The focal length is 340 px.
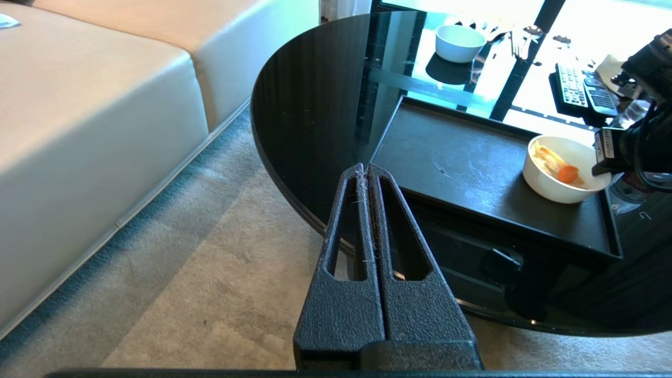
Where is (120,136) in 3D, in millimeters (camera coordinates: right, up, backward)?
(-453, 128, -711)

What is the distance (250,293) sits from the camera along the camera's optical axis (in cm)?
85.3

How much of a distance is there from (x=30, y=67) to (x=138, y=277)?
523 mm

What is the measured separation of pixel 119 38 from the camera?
33.07 inches

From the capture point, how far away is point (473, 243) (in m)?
0.46

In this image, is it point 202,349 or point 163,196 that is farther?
point 163,196

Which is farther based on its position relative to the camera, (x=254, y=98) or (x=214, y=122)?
(x=214, y=122)

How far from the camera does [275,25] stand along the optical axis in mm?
1185

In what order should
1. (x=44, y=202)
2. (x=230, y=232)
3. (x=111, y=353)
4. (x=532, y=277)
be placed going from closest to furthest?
(x=532, y=277), (x=44, y=202), (x=111, y=353), (x=230, y=232)

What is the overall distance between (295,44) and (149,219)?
0.65 metres

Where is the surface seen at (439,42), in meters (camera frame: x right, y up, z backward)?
(0.246, 0.371, -0.812)

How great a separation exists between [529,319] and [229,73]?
974 mm

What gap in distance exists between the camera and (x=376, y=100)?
67.8 cm

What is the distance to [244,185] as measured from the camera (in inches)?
43.27

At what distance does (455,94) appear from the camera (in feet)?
2.38

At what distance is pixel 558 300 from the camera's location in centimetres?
40.9

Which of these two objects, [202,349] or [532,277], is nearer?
[532,277]

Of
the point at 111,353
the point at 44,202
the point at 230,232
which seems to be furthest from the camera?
the point at 230,232

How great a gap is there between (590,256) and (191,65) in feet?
3.00

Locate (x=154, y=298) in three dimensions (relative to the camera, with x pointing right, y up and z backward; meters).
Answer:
(-0.447, -0.248, -0.833)

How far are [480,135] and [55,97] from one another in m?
0.80

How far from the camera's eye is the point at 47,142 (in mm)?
573

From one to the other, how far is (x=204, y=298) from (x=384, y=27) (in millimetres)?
849
